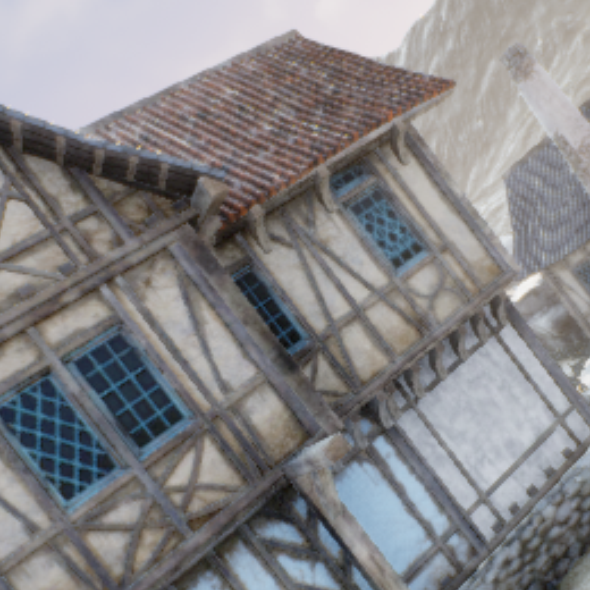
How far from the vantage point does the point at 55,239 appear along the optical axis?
27.1 ft

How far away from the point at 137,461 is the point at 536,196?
17682 millimetres

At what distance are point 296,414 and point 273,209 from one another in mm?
3326

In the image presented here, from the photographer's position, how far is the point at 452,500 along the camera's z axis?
10.3m

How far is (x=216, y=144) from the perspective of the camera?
448 inches

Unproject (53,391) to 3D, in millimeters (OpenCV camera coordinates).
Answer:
(-2432, 1012, 7714)

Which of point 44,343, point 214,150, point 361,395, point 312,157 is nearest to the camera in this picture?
point 44,343

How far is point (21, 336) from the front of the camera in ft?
25.6

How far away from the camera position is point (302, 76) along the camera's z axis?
1268cm

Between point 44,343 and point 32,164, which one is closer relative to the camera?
point 44,343

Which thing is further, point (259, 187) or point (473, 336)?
point (473, 336)

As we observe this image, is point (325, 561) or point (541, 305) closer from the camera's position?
point (325, 561)

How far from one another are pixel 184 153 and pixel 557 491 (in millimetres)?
7706

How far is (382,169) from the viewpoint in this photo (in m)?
11.2

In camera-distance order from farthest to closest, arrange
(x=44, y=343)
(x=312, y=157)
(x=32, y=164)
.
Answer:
(x=312, y=157) → (x=32, y=164) → (x=44, y=343)

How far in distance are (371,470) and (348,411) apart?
1.12 m

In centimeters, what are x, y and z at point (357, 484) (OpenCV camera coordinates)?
(92, 269, 1007)

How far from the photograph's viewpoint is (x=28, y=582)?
7.06 meters

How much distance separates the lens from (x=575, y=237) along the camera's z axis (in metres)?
19.9

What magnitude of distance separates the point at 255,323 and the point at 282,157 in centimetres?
320

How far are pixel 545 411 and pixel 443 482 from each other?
2249 mm

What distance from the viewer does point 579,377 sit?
18.7m

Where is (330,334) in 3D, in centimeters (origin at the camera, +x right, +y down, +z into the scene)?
(54, 57, 1004)
